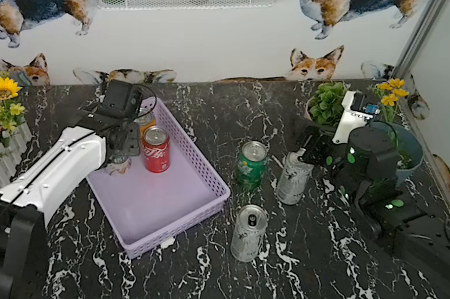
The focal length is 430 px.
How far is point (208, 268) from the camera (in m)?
0.898
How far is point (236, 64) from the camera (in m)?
1.242
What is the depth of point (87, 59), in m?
1.201
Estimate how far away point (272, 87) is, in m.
1.240
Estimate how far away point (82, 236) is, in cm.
95.3
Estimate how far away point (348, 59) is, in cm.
122.9
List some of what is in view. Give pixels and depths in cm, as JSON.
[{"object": "green soda can", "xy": [251, 167], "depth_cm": 95.5}, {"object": "orange soda can", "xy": [146, 117], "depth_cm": 101.3}, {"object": "red cola can", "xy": [157, 139], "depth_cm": 97.5}, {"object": "lilac perforated plastic basket", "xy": [151, 209], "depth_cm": 106.4}, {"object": "white picket fence planter", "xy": [7, 164], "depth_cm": 100.3}, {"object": "blue-grey plastic flower pot", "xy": [410, 150], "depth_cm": 95.7}]
